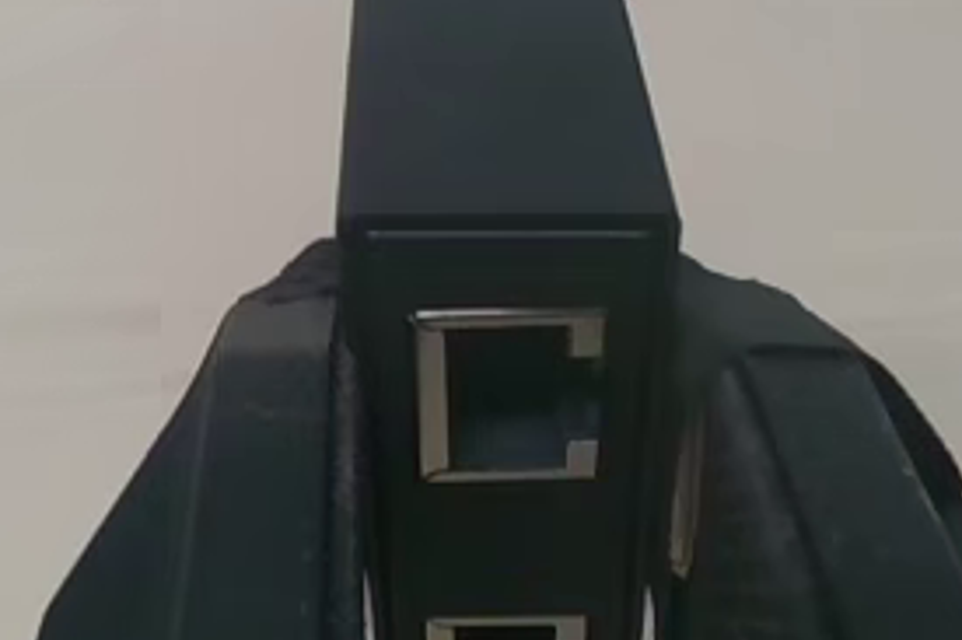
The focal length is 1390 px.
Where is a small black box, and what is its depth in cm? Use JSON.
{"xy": [505, 190], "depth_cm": 7.9}
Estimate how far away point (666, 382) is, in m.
0.081
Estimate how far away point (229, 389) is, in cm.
7.6
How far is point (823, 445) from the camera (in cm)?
6.9
